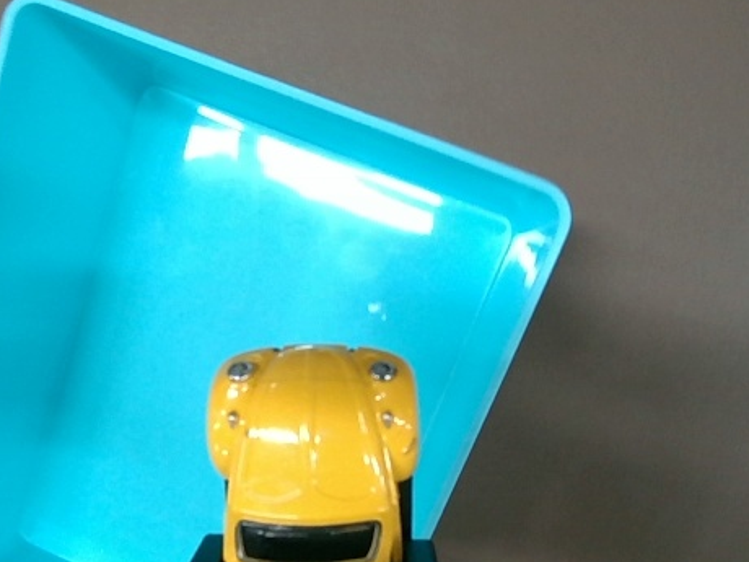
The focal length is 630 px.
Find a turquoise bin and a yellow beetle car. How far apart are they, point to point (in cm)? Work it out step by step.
Turquoise bin: pixel (173, 210), depth ≈ 36.0 cm
Yellow beetle car: pixel (310, 422), depth ≈ 13.0 cm
Difference in the image plane ≈ 13.6 cm
Depth difference = 36.0 - 13.0 = 23.0 cm
Total distance = √(difference in the image plane² + depth difference²) = √(13.6² + 23.0²) = 26.7 cm
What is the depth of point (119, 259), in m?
0.369
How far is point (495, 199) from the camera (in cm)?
30.7
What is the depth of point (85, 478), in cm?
39.7
